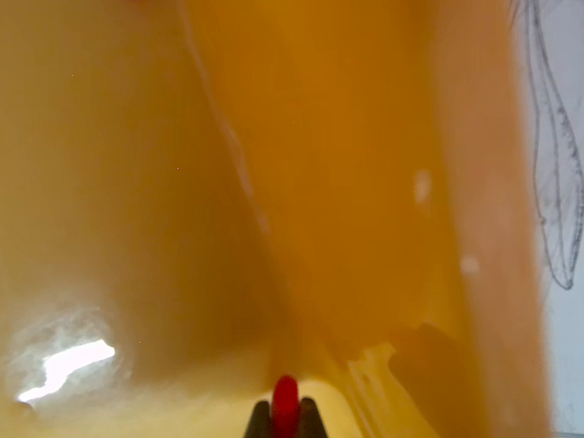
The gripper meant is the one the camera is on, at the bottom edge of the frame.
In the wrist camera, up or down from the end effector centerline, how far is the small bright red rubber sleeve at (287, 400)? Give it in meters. Up: 0.004m.
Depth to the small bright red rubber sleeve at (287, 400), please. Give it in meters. 0.096m.
